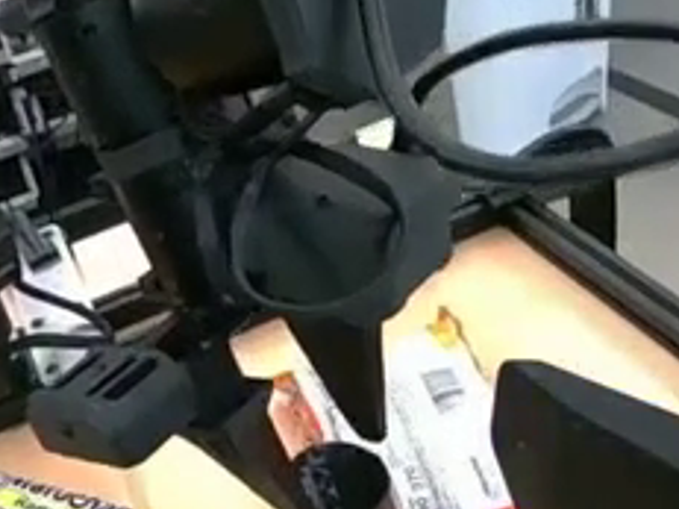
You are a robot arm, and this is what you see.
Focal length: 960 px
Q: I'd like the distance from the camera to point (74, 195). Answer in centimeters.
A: 225.4 cm
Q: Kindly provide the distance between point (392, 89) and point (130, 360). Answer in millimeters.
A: 120 mm
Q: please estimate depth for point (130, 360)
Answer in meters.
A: 0.302 m
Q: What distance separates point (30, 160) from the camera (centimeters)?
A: 215.5 cm
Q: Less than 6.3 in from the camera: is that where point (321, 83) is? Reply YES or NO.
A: NO
